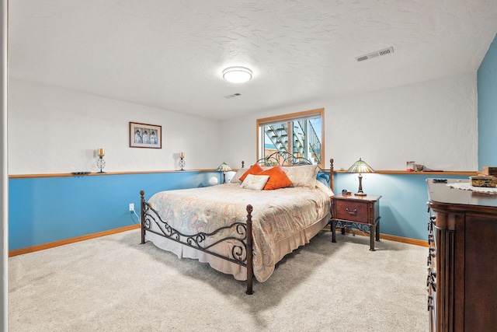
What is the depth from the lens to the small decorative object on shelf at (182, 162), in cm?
487.5
